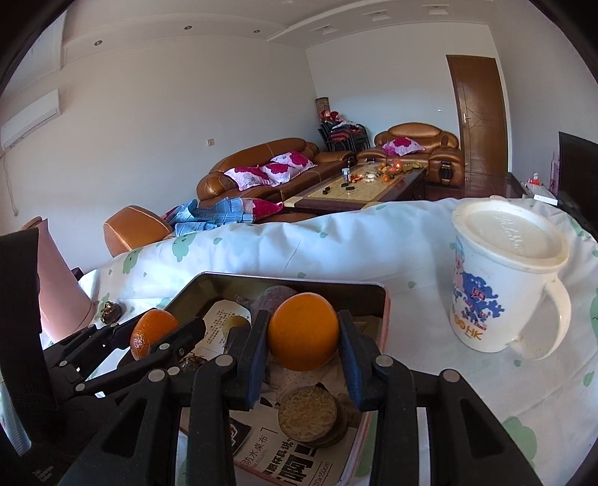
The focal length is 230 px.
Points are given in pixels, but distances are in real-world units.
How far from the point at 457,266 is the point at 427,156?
3.166 meters

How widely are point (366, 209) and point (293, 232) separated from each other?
8.8cm

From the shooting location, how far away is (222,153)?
262.7cm

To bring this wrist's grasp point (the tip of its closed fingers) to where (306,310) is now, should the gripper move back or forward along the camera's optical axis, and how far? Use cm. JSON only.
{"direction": "back", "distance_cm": 2.4}

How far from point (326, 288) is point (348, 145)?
3.860m

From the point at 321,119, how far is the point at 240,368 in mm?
4379

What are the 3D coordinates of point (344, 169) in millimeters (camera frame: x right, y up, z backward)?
(341, 694, -1699)

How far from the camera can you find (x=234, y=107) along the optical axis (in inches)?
101.62

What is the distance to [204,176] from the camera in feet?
8.234

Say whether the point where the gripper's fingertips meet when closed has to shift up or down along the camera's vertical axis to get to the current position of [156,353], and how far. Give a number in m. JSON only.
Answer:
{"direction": "down", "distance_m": 0.018}

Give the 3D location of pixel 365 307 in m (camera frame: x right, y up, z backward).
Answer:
(0.055, -0.043, -0.187)

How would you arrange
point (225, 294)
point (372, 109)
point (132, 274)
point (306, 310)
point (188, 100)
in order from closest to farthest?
point (306, 310), point (225, 294), point (132, 274), point (188, 100), point (372, 109)

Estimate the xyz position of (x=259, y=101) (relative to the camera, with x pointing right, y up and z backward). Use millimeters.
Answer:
(-629, 2368, -2853)

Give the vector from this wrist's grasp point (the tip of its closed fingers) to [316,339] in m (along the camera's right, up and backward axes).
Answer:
(0.005, 0.000, 0.032)

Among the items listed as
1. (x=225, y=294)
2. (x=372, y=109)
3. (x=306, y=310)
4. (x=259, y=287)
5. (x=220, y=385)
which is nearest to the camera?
(x=220, y=385)

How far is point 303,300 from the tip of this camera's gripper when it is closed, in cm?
2.3

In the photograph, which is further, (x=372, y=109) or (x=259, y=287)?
(x=372, y=109)

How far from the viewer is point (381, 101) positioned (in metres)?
3.141

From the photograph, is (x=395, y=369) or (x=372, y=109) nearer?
(x=395, y=369)

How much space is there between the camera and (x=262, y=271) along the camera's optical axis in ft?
0.837

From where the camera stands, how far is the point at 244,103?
2672 mm

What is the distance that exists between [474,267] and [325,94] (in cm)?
472.7

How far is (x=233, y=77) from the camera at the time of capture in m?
2.405

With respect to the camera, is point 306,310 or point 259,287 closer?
point 306,310

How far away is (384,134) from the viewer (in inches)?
125.06

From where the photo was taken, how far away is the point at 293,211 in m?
1.556

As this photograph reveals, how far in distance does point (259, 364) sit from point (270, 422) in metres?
0.089
